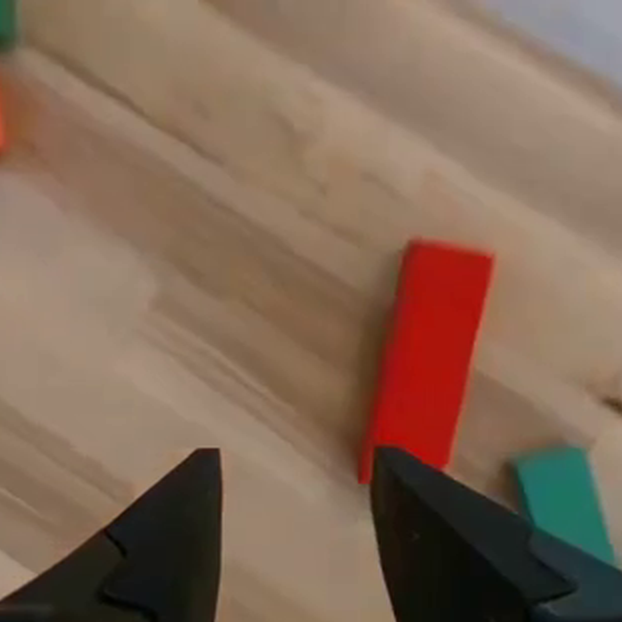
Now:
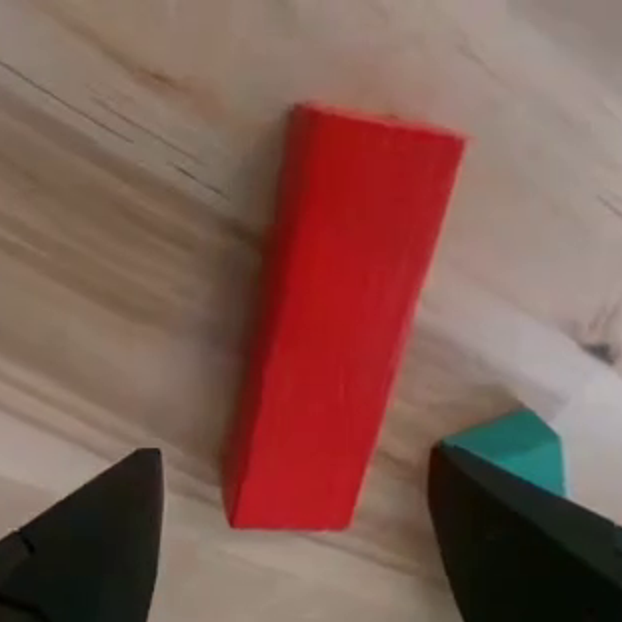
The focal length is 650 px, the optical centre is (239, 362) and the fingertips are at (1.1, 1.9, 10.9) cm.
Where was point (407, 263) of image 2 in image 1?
[464, 329]
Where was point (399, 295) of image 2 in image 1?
[461, 349]
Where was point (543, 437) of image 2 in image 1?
[577, 466]
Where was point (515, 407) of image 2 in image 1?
[556, 441]
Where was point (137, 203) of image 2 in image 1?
[326, 291]
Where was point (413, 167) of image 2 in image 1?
[466, 266]
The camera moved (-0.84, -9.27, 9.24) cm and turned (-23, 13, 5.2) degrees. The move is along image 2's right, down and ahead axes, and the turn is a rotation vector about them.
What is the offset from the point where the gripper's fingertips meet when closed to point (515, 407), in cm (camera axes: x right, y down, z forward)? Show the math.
In image 1: (556, 441)
Lens distortion: small
Corrected for the turn = (556, 441) rotated by (23, -13, -5.2) degrees = (390, 156)
Parallax in y = 156 - 407 = -251 px
Pixels from centre = 156 - 362 = -206 px
Depth = (focal length * move down - pixels from centre * move ahead) / parallax = (650 * (-9.27) - (-206) * 9.24) / (-251) = (-6025.5 - (-1903.44)) / (-251) = -4122.06 / (-251) = 16.4 cm
Right of the camera = (x - centre x) * depth / focal length = (515 - 239) * 16.4 / 650 = 7.0 cm
Down from the camera = (y - centre y) * depth / focal length = (407 - 362) * 16.4 / 650 = 1.1 cm
Offset = (right, down, depth) - fingertips = (7.0, 1.1, 16.4) - (1.1, 1.9, 10.9) = (5.9, -0.8, 5.5) cm
Between the fingers? no
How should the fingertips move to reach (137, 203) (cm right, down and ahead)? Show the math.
In image 1: (326, 291)
Lens distortion: small
Corrected for the turn = (326, 291) rotated by (23, -13, -5.2) degrees = (157, -4)
Parallax in y = -4 - 203 = -207 px
Pixels from centre = -4 - 362 = -366 px
Depth = (focal length * move down - pixels from centre * move ahead) / parallax = (650 * (-9.27) - (-366) * 9.24) / (-207) = (-6025.5 - (-3381.84)) / (-207) = -2643.66 / (-207) = 12.8 cm
Right of the camera = (x - centre x) * depth / focal length = (137 - 239) * 12.8 / 650 = -2.0 cm
Down from the camera = (y - centre y) * depth / focal length = (203 - 362) * 12.8 / 650 = -3.1 cm
Offset = (right, down, depth) - fingertips = (-2.0, -3.1, 12.8) - (1.1, 1.9, 10.9) = (-3.1, -5.0, 1.9) cm
Between the fingers? no
